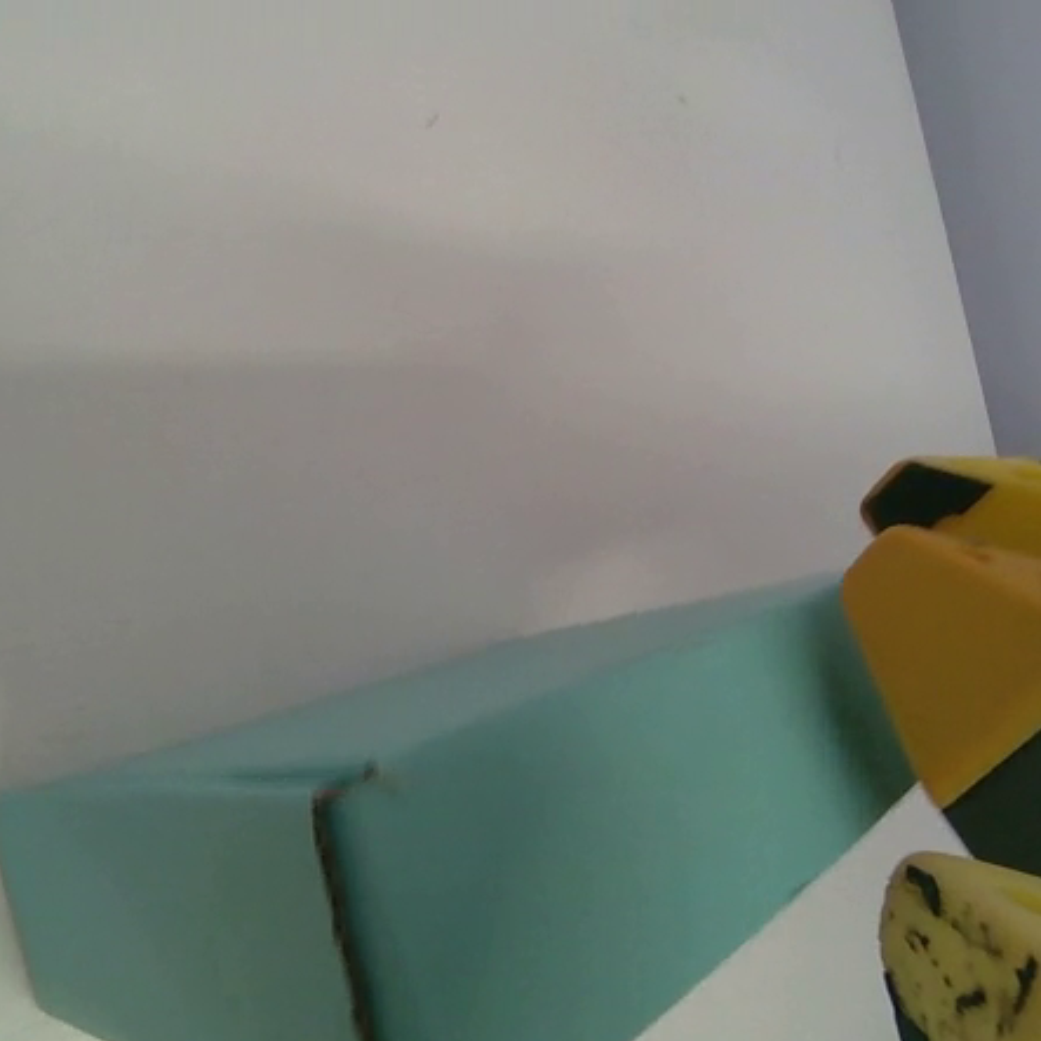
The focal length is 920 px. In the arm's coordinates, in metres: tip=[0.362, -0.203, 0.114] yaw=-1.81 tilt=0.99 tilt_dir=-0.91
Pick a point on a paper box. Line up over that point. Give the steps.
Paper box: at (482, 847)
Where the gripper would land: (409, 904)
Offset right in the picture ≈ 0.011 m
Offset up in the picture ≈ 0.006 m
Picture right, in the arm's axes = (cos(yaw), sin(yaw)) = (cos(-1.81), sin(-1.81)) = (-0.237, -0.972)
Picture up, in the arm's axes = (-sin(yaw), cos(yaw)) = (0.972, -0.237)
Move = offset right × picture right + offset up × picture up = 0.011 × (-0.237, -0.972) + 0.006 × (0.972, -0.237) = (0.003, -0.012) m
Target = tip + move = (0.362, -0.203) + (0.003, -0.012) = (0.365, -0.215) m
Length of the move = √(0.003² + (-0.012)²) = 0.012 m
Lined up before the move (within 0.02 m)? 0.012 < 0.02, so yes
